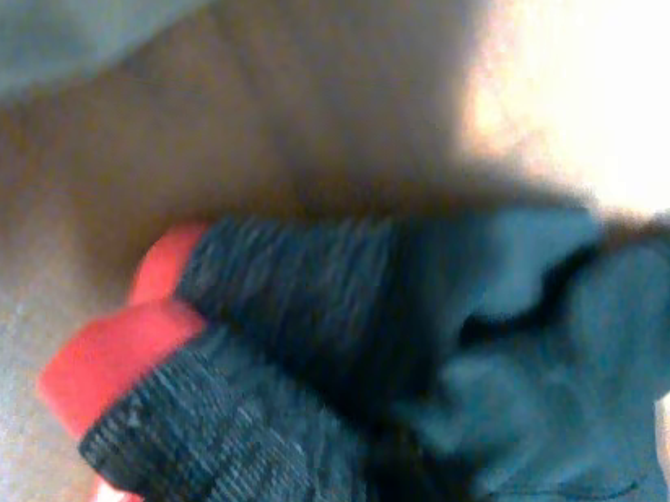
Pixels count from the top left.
Can you tell how far the spot at pixel (373,467) is from the camera (cm)? Answer in JSON.
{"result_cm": 8.0}
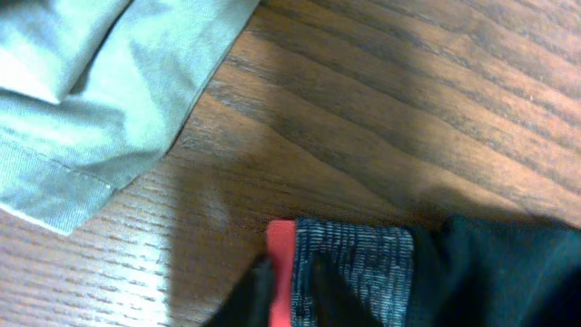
Can you tell how far the spot at pixel (146,107) is from the camera (cm)? Answer in JSON.
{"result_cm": 8.8}
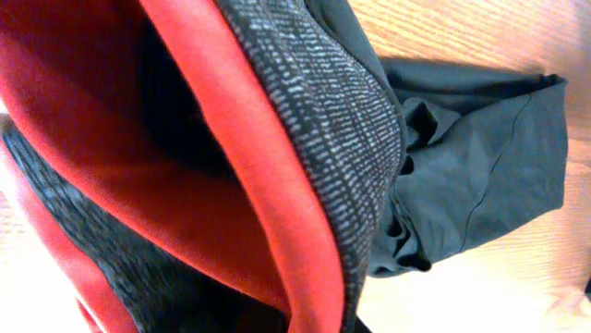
Can you tell how far the spot at pixel (497,128) is from the camera (cm)? Answer in JSON.
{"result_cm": 29.3}
